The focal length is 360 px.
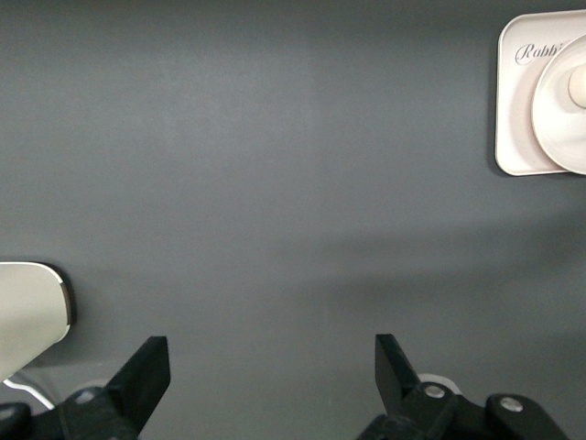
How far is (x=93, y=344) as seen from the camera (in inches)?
22.54

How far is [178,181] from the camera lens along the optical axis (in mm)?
528

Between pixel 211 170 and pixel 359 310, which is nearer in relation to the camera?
pixel 211 170

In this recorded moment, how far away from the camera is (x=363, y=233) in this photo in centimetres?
54.6

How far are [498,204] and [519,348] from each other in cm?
24.7

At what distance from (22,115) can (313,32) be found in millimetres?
433

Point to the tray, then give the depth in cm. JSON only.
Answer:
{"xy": [513, 111], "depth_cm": 51.3}

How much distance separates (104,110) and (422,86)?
459 mm

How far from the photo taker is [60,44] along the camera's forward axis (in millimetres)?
491

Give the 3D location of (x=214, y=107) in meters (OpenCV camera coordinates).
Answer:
(-0.117, -0.167, 0.510)

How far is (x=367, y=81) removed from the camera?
1.658 ft

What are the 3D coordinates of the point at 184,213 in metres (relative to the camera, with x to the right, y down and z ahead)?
(-0.169, -0.016, 0.537)

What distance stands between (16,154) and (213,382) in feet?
1.52

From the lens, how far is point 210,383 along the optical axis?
1.931 feet

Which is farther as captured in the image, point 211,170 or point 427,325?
point 427,325

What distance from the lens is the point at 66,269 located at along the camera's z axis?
55.0 cm

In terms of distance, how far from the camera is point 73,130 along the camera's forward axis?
512mm
